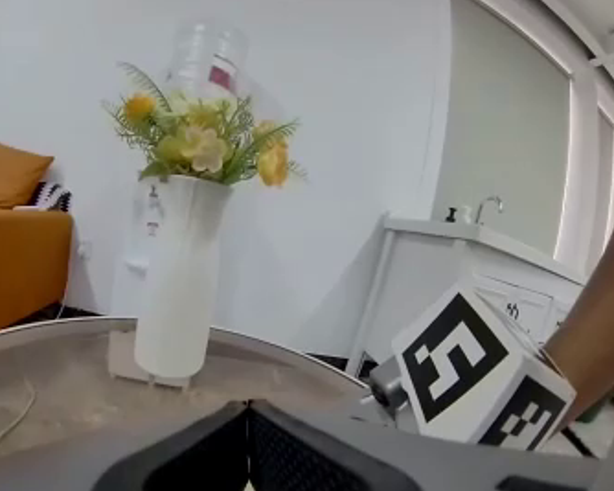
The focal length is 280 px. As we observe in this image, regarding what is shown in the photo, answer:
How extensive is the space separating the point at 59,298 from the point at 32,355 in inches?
41.00

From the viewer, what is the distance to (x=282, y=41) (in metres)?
1.132

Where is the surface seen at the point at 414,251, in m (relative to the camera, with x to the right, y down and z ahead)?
(0.437, 0.020, 1.132)

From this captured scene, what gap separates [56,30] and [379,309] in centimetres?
211.5

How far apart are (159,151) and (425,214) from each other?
1.351m

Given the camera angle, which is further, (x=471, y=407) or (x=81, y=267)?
(x=81, y=267)

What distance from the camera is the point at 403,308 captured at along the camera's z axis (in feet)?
3.667

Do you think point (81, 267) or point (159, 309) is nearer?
point (159, 309)

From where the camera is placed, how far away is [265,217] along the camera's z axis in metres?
1.195

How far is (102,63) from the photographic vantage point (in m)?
0.929

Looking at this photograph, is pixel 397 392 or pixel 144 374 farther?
pixel 144 374

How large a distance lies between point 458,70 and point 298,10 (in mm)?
992

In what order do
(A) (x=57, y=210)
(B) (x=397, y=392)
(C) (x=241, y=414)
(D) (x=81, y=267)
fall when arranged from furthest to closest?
(D) (x=81, y=267)
(A) (x=57, y=210)
(B) (x=397, y=392)
(C) (x=241, y=414)

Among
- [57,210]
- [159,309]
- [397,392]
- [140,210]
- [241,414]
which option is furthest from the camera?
[57,210]

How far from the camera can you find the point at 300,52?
1.158 m

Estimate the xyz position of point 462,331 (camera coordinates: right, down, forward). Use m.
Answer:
(0.081, 0.043, 0.136)

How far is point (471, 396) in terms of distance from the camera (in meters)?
0.110

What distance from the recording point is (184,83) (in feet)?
2.659

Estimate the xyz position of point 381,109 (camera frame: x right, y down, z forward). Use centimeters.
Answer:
(37.0, -64.3, 128.0)

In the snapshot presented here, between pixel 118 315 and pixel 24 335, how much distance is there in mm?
595

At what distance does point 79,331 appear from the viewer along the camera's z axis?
12.38 inches

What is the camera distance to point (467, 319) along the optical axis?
137 millimetres

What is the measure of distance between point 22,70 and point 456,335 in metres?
1.846
